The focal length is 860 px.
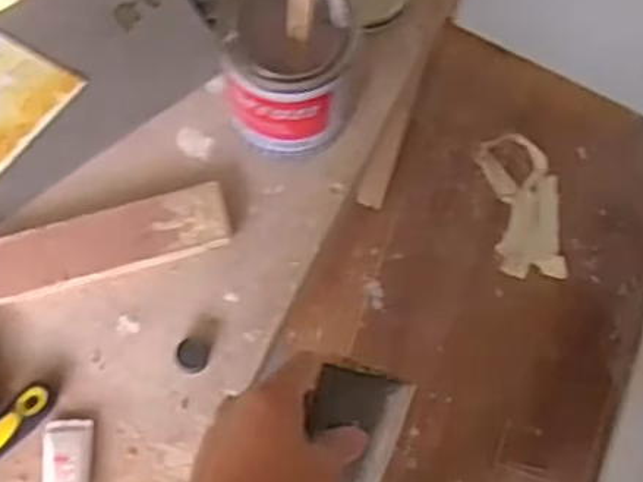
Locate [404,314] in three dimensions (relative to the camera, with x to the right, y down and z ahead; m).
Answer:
(0.142, 0.127, 1.477)

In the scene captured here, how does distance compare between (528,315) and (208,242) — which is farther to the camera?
(528,315)

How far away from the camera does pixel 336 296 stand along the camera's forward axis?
147.5 centimetres

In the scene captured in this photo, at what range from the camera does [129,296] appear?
27.00 inches

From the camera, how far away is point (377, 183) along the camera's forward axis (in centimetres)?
150.4

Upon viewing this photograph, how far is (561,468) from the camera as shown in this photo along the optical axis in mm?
1421

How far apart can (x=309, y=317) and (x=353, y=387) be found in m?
0.894

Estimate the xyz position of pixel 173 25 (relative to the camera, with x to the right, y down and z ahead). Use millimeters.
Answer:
(-131, -189, 759)

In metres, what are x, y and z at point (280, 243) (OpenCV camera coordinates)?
(-0.034, 0.003, 0.706)

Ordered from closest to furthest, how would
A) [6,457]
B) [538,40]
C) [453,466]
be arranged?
[6,457] → [453,466] → [538,40]

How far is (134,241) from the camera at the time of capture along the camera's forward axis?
692 mm

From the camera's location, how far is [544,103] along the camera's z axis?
1.622 m

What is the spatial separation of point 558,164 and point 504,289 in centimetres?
27.7

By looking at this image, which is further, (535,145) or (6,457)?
(535,145)

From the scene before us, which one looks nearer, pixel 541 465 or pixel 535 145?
pixel 541 465

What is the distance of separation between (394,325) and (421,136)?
406mm

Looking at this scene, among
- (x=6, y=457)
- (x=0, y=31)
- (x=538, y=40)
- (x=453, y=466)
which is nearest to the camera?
(x=6, y=457)

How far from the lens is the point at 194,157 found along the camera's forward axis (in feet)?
2.394

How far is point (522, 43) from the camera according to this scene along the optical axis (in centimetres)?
160.7

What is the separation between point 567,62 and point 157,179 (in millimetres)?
1052

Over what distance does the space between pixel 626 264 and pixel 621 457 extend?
12.93 inches

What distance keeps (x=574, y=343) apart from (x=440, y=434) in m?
0.292

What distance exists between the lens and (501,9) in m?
1.599
